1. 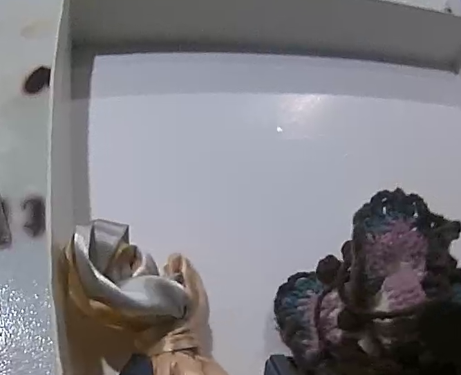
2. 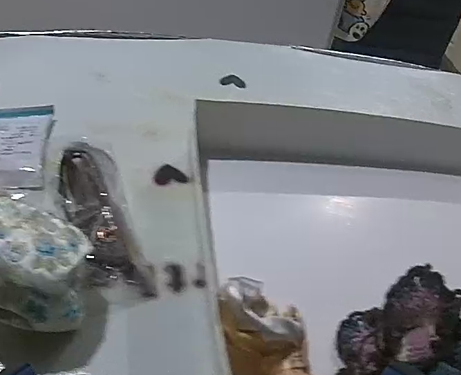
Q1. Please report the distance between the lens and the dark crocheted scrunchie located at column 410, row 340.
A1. 271 mm.

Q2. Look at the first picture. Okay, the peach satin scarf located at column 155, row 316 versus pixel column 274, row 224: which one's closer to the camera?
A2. The peach satin scarf located at column 155, row 316.

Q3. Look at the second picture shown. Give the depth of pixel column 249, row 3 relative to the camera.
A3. 1203 mm.

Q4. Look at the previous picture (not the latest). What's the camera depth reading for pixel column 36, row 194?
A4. 253 mm.

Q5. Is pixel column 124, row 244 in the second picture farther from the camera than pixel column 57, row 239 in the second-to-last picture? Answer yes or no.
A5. Yes.

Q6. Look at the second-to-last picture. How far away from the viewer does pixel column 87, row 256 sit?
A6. 180 mm.

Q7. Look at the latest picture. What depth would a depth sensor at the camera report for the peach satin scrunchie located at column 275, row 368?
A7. 269 mm.

